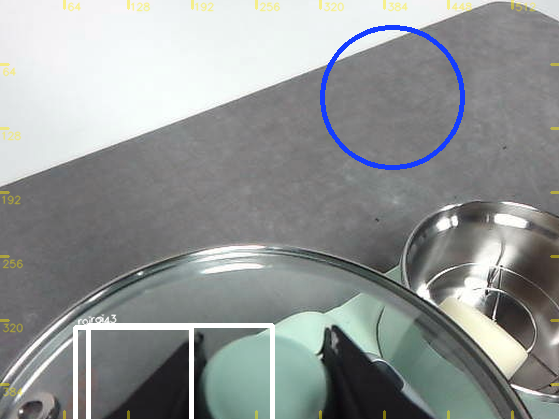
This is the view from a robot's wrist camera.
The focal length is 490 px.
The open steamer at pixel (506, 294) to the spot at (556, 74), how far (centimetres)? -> 51.2 centimeters
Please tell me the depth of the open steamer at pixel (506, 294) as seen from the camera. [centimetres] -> 40.5 centimeters
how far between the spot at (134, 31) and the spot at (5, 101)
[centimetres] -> 16.1 centimeters
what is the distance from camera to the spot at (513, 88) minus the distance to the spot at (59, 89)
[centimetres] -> 18.3 centimeters
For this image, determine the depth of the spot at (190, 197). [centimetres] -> 58.0 centimeters
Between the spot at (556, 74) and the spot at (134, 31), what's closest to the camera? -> the spot at (134, 31)
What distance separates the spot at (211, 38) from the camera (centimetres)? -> 63.0 centimeters
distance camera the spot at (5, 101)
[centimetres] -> 53.0 centimeters
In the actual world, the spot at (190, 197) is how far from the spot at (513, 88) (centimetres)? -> 50.2 centimeters
